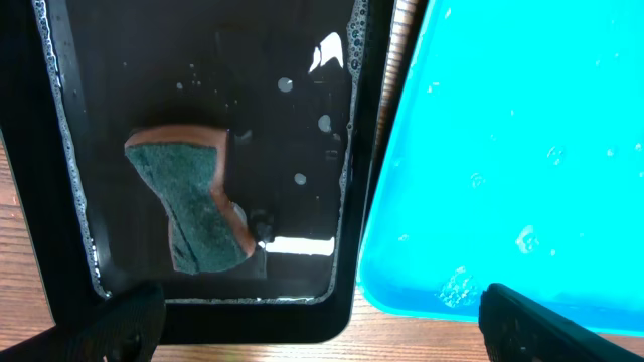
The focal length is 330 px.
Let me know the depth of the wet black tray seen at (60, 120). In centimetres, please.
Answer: 19.0 centimetres
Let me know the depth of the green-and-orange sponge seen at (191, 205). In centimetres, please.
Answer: 19.9 centimetres
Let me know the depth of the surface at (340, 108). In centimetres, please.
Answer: 20.4 centimetres
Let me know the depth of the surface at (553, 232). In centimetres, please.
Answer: 26.3 centimetres
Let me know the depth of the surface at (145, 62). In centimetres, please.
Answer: 18.5 centimetres
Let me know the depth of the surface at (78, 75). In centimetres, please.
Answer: 18.3 centimetres
